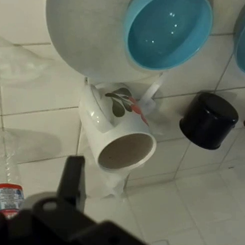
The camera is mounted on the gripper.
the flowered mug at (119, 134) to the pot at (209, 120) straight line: 174 millimeters
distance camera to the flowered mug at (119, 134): 436 millimeters
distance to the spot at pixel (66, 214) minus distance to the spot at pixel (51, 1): -271 millimeters
